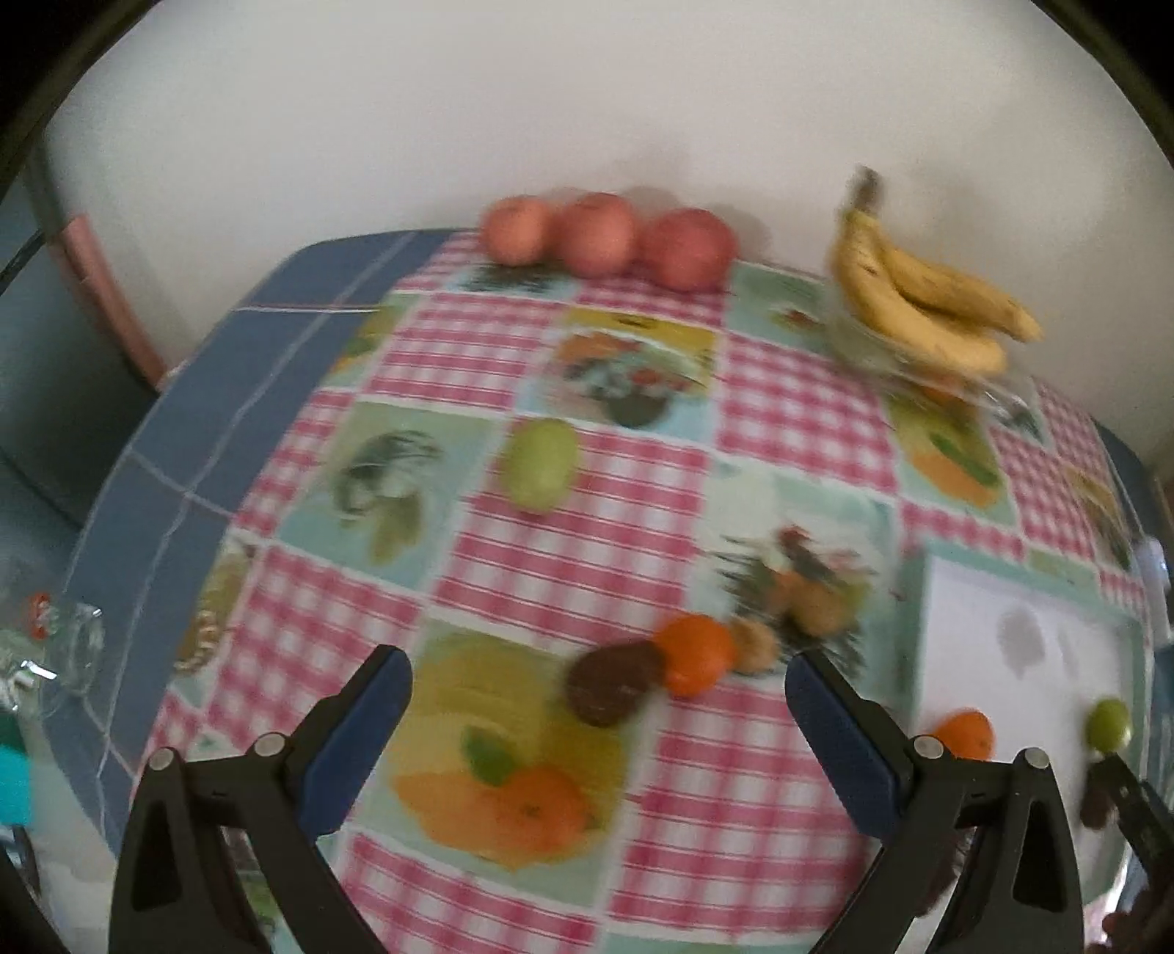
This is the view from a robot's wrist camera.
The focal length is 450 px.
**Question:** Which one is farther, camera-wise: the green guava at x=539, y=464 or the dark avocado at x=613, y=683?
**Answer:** Probably the green guava.

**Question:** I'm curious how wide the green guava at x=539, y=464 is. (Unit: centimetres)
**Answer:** roughly 4cm

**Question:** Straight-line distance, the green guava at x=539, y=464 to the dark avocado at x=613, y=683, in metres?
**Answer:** Around 0.11m, point to point.

